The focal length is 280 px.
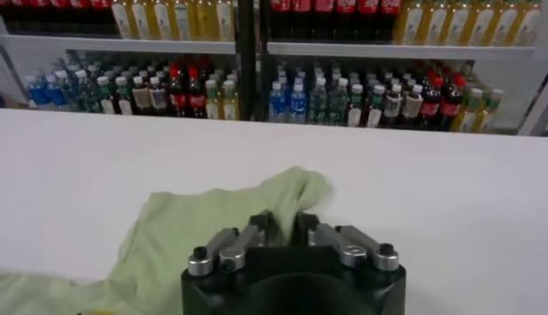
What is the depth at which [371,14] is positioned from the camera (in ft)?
2.87

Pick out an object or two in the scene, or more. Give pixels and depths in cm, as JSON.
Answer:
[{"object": "T-shirt", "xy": [215, 218], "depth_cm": 38.8}, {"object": "table", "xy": [428, 189], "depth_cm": 45.4}]

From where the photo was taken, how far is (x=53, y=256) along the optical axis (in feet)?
1.15

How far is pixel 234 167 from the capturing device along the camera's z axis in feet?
1.59

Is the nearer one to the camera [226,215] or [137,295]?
[137,295]

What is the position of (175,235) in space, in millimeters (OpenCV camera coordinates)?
(-133, 101, 368)

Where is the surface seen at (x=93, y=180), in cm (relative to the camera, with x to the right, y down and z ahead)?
(-30.0, 3.5, 45.6)

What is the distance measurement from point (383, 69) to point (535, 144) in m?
0.56

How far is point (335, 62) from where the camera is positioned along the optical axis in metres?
1.02

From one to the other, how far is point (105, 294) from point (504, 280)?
0.47 meters

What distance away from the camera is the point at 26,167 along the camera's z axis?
476 millimetres

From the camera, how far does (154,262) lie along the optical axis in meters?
0.34

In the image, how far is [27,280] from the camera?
0.32 metres

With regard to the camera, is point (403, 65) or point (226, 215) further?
point (403, 65)

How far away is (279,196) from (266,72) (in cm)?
71.1

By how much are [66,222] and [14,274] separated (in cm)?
7.8

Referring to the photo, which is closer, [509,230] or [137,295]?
[137,295]

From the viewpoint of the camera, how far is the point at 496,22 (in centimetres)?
87.8
